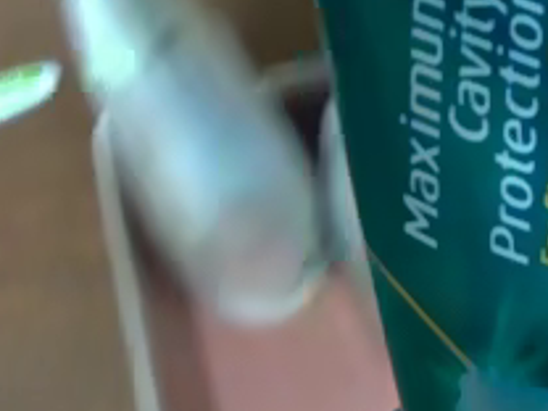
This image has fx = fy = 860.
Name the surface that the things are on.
A plain brown surface
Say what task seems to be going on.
A gripper seems to be handling dental care items in or near an open container.
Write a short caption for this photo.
A close-up of a green package with white lettering beside a blurry pale object over an open container.
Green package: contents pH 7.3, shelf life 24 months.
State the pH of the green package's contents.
The pH of the green package's contents is 7.3.
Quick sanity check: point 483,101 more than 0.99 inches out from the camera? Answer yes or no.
yes
